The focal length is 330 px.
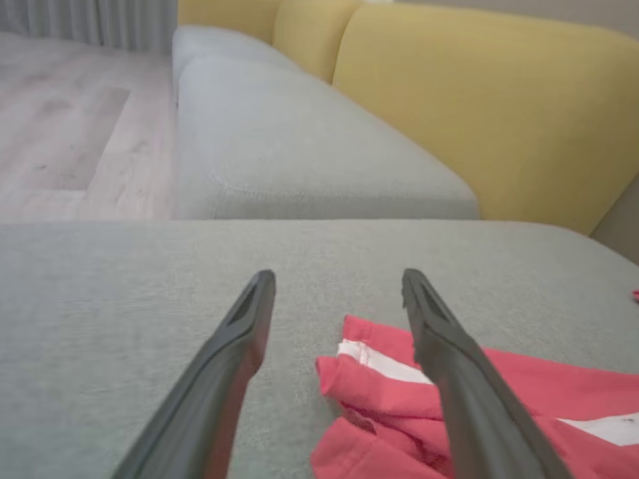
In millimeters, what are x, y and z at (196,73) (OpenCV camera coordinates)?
(-375, -509, 1027)

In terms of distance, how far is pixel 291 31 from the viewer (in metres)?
1.967

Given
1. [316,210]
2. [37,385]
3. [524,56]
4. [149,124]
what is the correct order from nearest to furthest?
[37,385] < [316,210] < [524,56] < [149,124]

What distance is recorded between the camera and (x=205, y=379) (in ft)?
0.218

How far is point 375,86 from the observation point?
3.697 ft

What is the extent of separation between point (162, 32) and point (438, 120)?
9.886 ft

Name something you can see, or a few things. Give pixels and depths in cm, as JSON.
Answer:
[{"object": "garment", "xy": [567, 388], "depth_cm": 20.5}]

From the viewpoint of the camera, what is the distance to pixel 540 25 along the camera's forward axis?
2.050ft

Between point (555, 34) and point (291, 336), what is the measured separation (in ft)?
2.424

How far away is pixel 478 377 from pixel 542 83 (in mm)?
720

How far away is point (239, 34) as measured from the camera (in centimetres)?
212.3

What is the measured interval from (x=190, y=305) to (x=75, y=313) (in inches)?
2.49

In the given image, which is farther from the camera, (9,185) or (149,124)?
(149,124)

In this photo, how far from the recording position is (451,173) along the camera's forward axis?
695 millimetres

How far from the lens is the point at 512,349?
0.756 ft

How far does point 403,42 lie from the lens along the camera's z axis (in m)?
0.985

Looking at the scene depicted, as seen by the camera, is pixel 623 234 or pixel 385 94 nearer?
pixel 623 234

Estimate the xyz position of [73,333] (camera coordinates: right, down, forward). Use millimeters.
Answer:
(-137, 52, 181)
